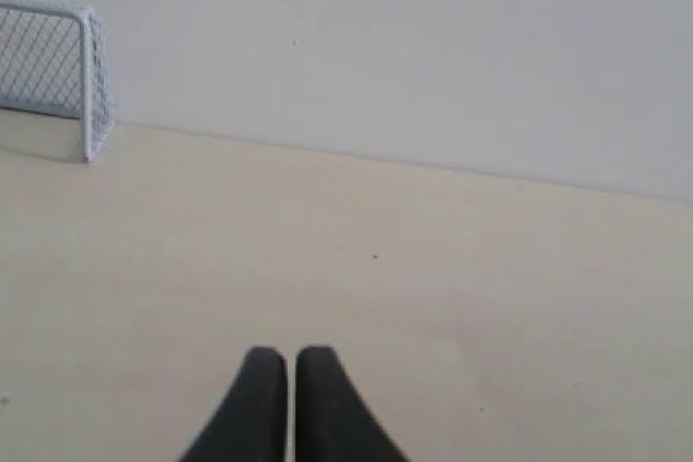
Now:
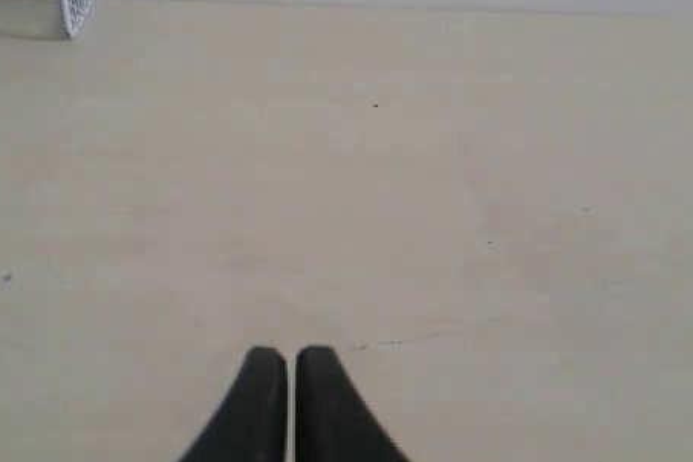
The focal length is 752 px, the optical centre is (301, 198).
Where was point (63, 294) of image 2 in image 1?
[58, 426]
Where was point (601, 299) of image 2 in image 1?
out of view
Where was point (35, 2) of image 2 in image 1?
[59, 124]
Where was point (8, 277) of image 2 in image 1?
[5, 403]
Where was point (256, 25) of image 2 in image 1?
[265, 165]
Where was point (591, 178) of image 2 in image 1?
[579, 350]
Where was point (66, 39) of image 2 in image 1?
[84, 162]
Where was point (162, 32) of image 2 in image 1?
[176, 165]
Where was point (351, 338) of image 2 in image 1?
out of view
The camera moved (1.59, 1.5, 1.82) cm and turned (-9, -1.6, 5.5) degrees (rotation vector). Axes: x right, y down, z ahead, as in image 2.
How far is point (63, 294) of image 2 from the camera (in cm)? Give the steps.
Match in image 1: (58, 426)
Lens distortion: small
Corrected for the turn = (58, 426) rotated by (9, 1.6, -5.5) degrees = (106, 321)
Disparity in x = 106 - 63 = 43 px
Pixels from centre = 106 - 301 = -195 px
Depth = (focal length * move right - pixels from centre * move ahead) / disparity = (752 * 1.59 - (-195) * 1.82) / 43 = (1195.68 - (-354.9)) / 43 = 1550.58 / 43 = 36.1 cm
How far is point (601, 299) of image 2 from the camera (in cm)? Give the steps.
Match in image 1: out of view, so can't triangulate
Depth ~ 38.1 cm
